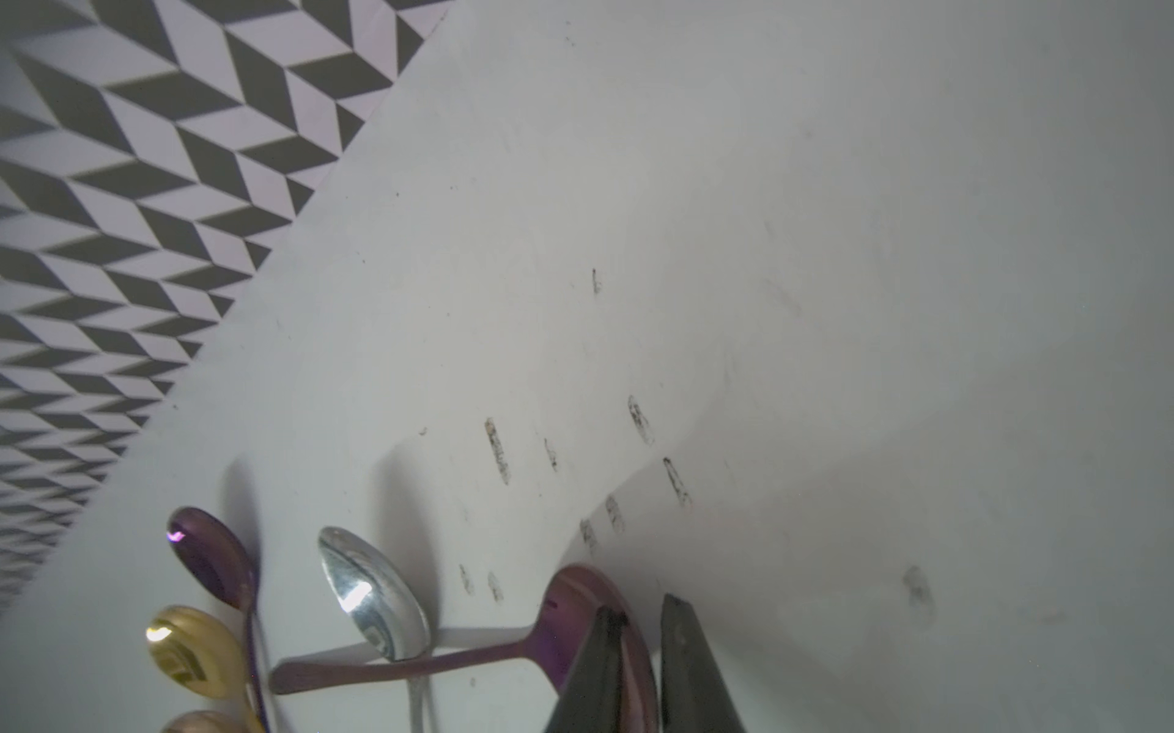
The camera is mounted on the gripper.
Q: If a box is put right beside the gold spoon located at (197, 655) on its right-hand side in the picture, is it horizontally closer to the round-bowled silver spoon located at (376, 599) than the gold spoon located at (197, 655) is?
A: yes
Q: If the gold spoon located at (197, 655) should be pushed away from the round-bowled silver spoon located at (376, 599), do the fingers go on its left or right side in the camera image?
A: right
